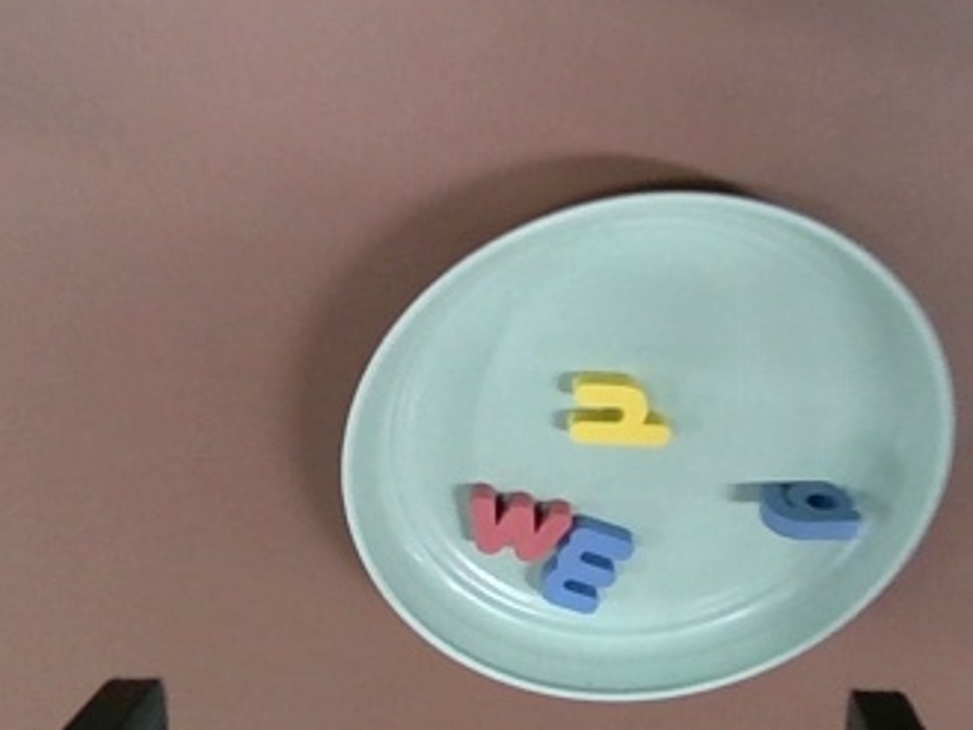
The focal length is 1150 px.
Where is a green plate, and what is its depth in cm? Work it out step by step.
Position in the image: (787, 357)
Endpoints: (345, 446), (950, 446)
Size in the image = 950 - 345 = 605 px
Real size ~ 19.8 cm
Distance = focal length * real size / size in the image = 1150 * 19.8 / 605 = 37.6 cm
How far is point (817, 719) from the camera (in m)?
0.476
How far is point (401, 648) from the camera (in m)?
0.434
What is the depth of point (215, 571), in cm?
40.9
